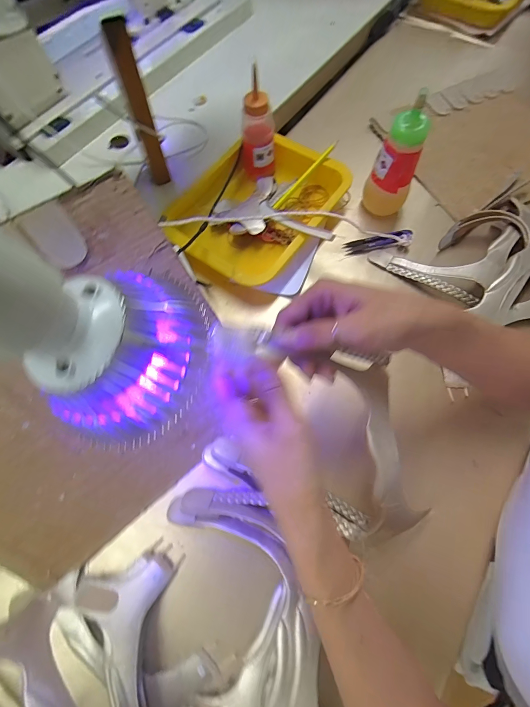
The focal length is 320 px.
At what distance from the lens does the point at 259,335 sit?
238 millimetres

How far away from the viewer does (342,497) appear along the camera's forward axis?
13.96 inches

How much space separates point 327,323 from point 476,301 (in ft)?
0.978

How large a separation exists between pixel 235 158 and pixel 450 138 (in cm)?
36.1

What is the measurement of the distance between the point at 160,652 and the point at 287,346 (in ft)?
1.056

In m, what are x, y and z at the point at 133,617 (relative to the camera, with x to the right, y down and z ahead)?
(-0.125, 0.251, 0.304)

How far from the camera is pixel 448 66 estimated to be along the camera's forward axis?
0.654 meters

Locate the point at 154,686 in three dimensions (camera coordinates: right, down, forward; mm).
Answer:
(-102, 307, 296)

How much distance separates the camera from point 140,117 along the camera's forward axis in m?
0.397

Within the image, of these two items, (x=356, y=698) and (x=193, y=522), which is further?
(x=193, y=522)

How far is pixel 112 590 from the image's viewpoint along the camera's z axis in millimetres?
313

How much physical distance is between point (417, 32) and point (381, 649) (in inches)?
40.19

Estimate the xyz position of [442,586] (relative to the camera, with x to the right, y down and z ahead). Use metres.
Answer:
(0.177, 0.232, 0.320)

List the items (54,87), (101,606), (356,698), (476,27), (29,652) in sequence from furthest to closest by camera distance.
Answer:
(476,27) → (54,87) → (101,606) → (29,652) → (356,698)

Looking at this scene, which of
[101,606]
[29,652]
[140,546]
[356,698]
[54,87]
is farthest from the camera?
[54,87]

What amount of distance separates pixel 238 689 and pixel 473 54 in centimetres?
108.6

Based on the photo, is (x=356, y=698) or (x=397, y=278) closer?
(x=356, y=698)

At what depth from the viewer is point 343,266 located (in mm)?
461

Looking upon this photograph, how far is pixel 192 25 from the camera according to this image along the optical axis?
596 millimetres

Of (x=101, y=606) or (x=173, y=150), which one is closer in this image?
(x=101, y=606)

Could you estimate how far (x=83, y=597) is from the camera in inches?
12.05

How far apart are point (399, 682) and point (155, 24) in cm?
99.6

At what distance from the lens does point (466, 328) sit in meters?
0.256
